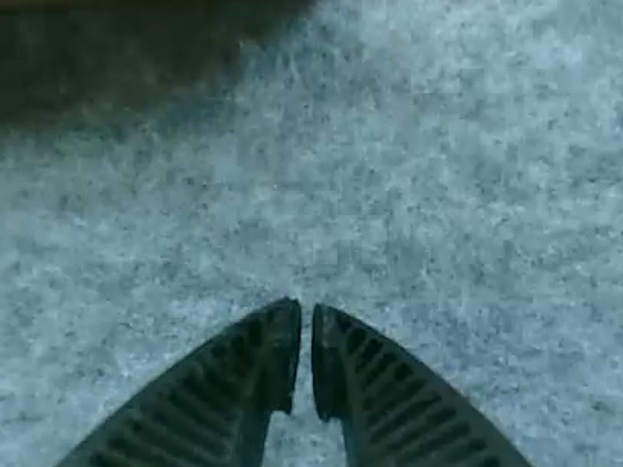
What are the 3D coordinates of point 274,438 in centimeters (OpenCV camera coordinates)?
(-0.7, 3.9, 13.5)

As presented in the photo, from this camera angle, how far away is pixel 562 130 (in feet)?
0.45

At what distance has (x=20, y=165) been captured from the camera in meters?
0.15

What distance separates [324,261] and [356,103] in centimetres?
3.3

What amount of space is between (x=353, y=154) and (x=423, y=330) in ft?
0.12

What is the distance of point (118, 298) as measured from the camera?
0.14 m

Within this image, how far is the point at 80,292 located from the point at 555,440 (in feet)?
0.32

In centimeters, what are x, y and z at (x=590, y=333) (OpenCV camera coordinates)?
(5.4, 1.9, 13.2)

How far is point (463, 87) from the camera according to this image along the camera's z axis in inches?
5.45

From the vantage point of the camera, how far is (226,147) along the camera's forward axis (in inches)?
5.61

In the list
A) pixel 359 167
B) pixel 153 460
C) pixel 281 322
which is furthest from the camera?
pixel 359 167

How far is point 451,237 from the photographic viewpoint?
136mm

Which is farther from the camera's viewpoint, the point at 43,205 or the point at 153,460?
the point at 43,205

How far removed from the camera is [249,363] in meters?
0.11

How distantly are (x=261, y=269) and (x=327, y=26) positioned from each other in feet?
0.17

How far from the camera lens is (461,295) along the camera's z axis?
0.14 metres

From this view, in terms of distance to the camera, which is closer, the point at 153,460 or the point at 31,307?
the point at 153,460

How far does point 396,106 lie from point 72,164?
6.8 cm

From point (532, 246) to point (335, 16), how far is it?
63 mm

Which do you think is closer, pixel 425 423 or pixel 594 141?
pixel 425 423

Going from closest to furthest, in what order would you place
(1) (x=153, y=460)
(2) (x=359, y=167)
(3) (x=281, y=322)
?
(1) (x=153, y=460) → (3) (x=281, y=322) → (2) (x=359, y=167)

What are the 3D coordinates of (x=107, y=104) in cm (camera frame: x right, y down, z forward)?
(-4.3, -2.7, 14.6)

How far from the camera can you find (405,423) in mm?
97
